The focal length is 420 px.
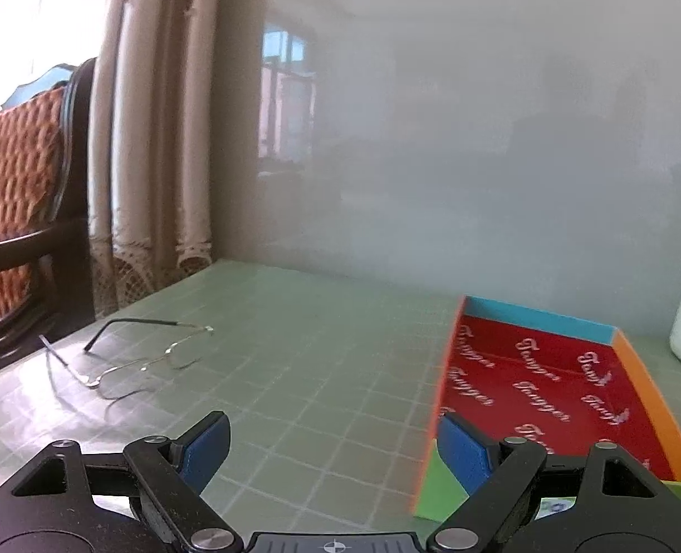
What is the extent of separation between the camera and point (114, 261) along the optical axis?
60.5cm

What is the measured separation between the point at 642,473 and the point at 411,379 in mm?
286

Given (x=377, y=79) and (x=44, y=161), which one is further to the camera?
(x=44, y=161)

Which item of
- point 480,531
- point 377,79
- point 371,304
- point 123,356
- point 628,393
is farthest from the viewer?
point 377,79

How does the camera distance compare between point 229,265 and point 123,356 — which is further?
point 229,265

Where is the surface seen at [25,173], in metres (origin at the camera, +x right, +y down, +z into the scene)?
(-0.638, -0.231, 0.655)

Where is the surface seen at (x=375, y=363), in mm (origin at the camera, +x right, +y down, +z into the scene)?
(32, 80, 377)

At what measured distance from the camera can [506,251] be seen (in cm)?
56.0

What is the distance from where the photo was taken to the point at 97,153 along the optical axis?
1.849 ft

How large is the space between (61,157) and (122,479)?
2.585 feet

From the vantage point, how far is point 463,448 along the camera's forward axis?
0.371ft

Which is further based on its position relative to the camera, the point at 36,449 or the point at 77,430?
the point at 77,430

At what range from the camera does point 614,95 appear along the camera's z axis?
449mm

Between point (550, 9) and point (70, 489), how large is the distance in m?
0.68

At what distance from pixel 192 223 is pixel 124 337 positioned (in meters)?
0.32

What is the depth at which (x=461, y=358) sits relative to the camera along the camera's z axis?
1.288 feet

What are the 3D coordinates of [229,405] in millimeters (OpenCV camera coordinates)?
(-84, 96, 294)

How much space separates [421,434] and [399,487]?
57 mm

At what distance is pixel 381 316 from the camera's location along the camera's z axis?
0.48 metres

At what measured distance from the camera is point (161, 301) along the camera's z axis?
477mm

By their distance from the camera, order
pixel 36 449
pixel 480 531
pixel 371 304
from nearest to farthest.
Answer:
1. pixel 480 531
2. pixel 36 449
3. pixel 371 304

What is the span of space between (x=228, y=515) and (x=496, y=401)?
0.23 meters

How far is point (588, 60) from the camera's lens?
1.478 ft
